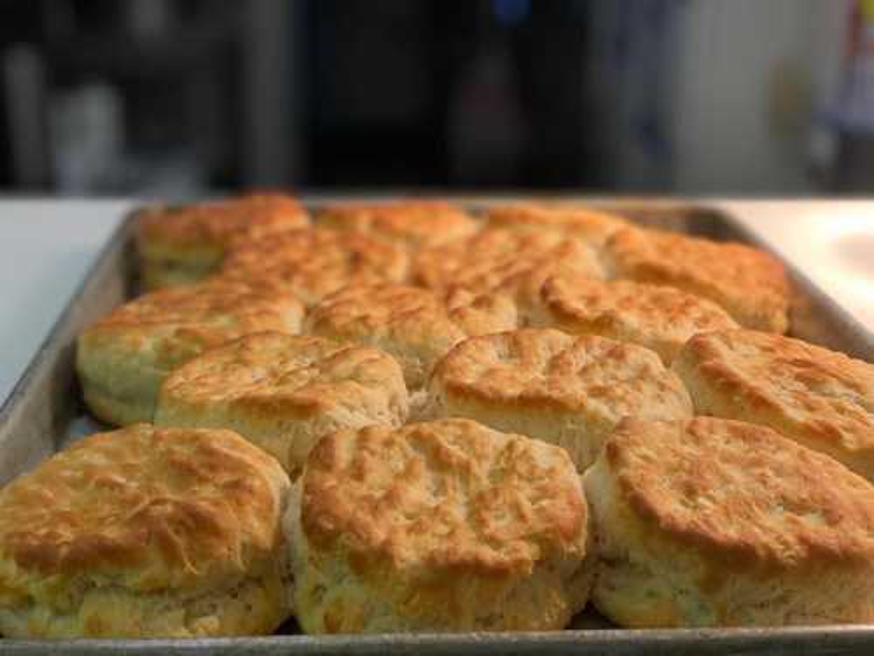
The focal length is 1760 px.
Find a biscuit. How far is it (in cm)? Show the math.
Position in the image: (437, 532)
Endpoints: (284, 525), (588, 536)
Apparent size = √((588 - 284)² + (536 - 525)²) = 304 px
Physical size ≈ 7.9 cm
Distance from the camera = focal length × physical size / apparent size = 1760 × 7.9 / 304 = 45.7 cm
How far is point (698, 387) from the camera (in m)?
0.535
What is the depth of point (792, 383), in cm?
53.1
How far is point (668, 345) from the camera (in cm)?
57.4
